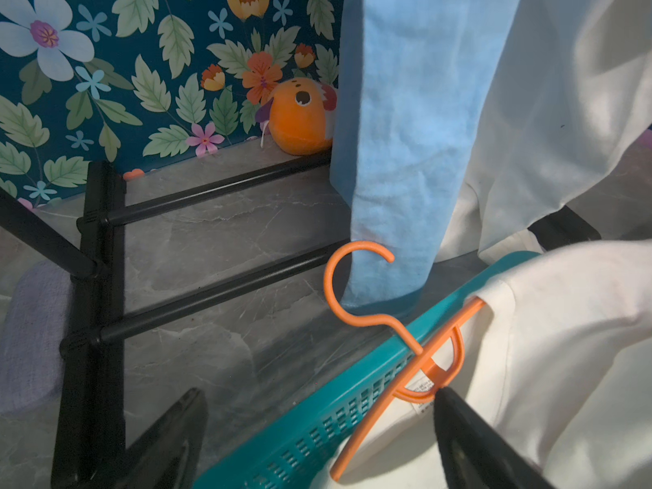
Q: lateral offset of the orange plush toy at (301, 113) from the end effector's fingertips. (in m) left by 0.03 m
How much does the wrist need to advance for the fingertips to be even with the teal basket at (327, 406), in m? 0.04 m
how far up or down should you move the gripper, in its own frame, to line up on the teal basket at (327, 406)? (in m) down by 0.07 m
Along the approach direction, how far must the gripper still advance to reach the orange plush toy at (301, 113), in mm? 363 mm
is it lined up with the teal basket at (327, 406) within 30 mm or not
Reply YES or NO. NO
